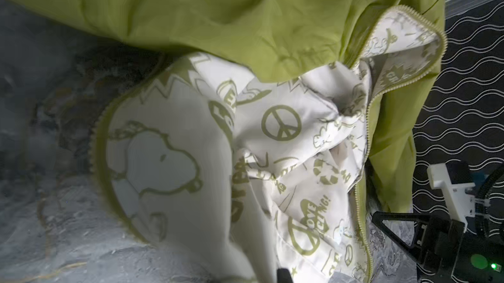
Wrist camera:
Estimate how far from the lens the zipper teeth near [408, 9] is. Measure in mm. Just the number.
223

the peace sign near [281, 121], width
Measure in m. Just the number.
0.036

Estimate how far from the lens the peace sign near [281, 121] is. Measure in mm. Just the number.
189

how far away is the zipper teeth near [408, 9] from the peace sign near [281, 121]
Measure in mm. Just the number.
176

